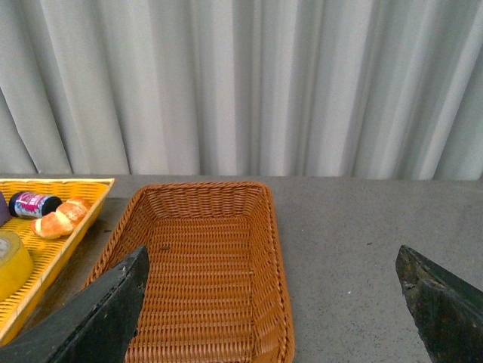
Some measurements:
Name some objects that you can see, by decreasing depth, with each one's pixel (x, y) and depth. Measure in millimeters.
white curtain: [363, 88], 645 mm
purple object: [5, 215], 556 mm
orange croissant: [68, 215], 506 mm
yellow tray: [48, 257], 481 mm
yellow tape roll: [16, 265], 417 mm
brown wicker basket: [216, 291], 413 mm

